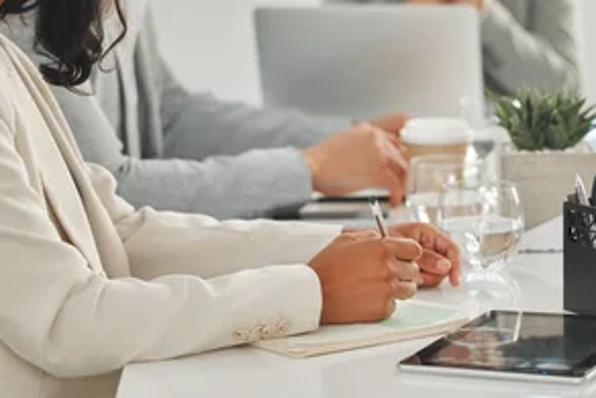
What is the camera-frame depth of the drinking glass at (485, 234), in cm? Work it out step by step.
Edges: (481, 183), (481, 276)
Actual span parallel to the image plane ≈ 10.2 cm
Apparent span = 276 - 183 = 93 px
Focal length ≈ 2490 px
Distance from the camera = focal length × actual span / apparent span = 2490 × 10.2 / 93 = 273.1 cm
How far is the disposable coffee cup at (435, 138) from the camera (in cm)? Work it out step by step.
Edges: (399, 135), (472, 136)
Actual span parallel to the image plane ≈ 9.8 cm
Apparent span = √((472 - 399)² + (136 - 135)²) = 73 px
Distance from the camera = focal length × actual span / apparent span = 2490 × 9.8 / 73 = 334.3 cm
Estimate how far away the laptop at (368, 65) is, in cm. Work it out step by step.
Edges: (257, 65), (481, 65)
Actual span parallel to the image plane ≈ 33.4 cm
Apparent span = 481 - 257 = 224 px
Distance from the camera = focal length × actual span / apparent span = 2490 × 33.4 / 224 = 371.3 cm
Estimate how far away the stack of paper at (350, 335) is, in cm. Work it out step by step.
Edges: (254, 345), (474, 309)
Actual span parallel to the image plane ≈ 22.0 cm
Apparent span = √((474 - 254)² + (345 - 309)²) = 223 px
Distance from the camera = focal length × actual span / apparent span = 2490 × 22.0 / 223 = 245.7 cm
